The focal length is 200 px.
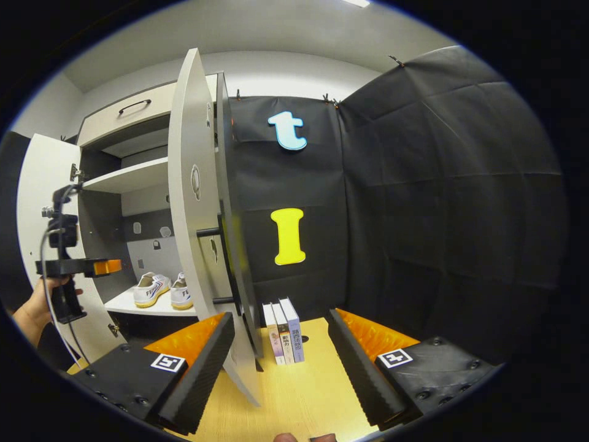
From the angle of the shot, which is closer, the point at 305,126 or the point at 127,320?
the point at 127,320

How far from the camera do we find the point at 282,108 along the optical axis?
972 millimetres

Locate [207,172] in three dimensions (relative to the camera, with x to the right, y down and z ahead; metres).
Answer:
(-0.152, -0.098, 0.314)

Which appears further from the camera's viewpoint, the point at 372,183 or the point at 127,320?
the point at 372,183

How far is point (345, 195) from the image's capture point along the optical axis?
105.5 centimetres

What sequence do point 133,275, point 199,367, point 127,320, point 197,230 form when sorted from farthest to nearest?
point 133,275, point 127,320, point 197,230, point 199,367

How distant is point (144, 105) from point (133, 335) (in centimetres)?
90.7

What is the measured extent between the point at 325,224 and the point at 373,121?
26.10 inches

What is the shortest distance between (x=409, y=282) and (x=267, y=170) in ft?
2.91

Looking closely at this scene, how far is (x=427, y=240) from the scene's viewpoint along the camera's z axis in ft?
2.08

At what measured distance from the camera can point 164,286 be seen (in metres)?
0.54

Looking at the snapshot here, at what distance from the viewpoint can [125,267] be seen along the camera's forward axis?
0.56 metres

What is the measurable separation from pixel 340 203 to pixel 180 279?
866 millimetres

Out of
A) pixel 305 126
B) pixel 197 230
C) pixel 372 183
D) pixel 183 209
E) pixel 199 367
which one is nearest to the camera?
pixel 199 367

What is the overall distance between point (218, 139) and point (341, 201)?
2.569ft

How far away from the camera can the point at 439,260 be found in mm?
579

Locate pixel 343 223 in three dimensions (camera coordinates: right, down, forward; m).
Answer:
(0.269, 0.016, 1.054)

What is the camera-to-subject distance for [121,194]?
1.937 ft

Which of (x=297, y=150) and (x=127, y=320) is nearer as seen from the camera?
(x=127, y=320)

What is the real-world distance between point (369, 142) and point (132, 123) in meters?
0.97

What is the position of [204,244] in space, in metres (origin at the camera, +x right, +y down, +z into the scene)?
(-0.116, 0.034, 0.234)

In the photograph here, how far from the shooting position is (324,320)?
33.23 inches

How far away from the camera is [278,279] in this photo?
97.6cm
